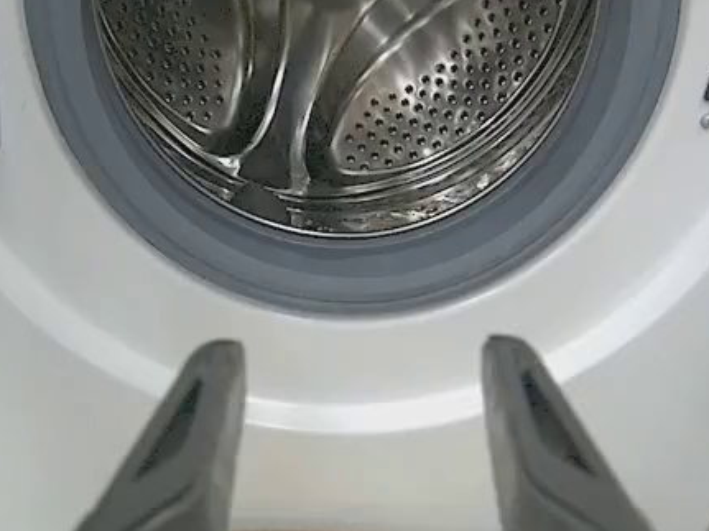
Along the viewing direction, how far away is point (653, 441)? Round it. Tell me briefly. In camera coordinates, point (653, 441) has a depth of 54 cm.
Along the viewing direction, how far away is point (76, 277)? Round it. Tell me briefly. In camera coordinates, point (76, 277) has a depth of 48 cm.
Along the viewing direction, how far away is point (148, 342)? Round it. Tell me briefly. In camera coordinates, point (148, 342) has a depth of 51 cm.
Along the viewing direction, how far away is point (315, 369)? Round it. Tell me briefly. In camera coordinates, point (315, 369) has a depth of 52 cm.
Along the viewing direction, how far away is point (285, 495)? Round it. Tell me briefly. In camera coordinates, point (285, 495) has a depth of 54 cm.
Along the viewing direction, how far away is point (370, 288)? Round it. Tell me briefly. In camera coordinates, point (370, 288) has a depth of 50 cm.
